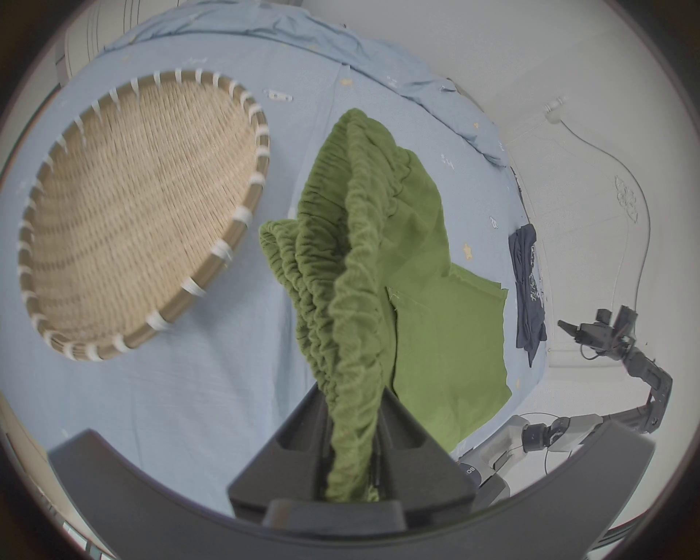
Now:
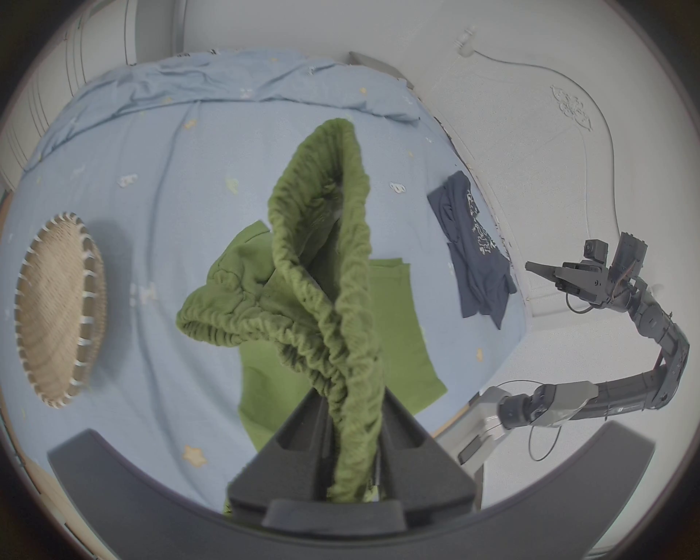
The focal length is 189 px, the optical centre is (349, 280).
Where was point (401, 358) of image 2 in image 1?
[490, 365]
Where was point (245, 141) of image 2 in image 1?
[400, 128]
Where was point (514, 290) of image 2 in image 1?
[545, 338]
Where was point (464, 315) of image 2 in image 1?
[517, 345]
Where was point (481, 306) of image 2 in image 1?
[527, 342]
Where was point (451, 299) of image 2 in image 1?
[513, 329]
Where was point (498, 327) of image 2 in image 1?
[530, 365]
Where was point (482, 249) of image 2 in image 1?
[532, 296]
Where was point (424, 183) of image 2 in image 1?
[508, 225]
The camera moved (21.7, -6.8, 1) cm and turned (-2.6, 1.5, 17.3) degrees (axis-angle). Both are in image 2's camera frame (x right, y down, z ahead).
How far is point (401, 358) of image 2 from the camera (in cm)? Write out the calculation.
Match in image 1: (490, 365)
Lens distortion: too large to triangulate
Estimated depth: about 30.4 cm
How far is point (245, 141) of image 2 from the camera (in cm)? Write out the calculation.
Match in image 1: (400, 128)
Lens distortion: too large to triangulate
Estimated depth: about 31.4 cm
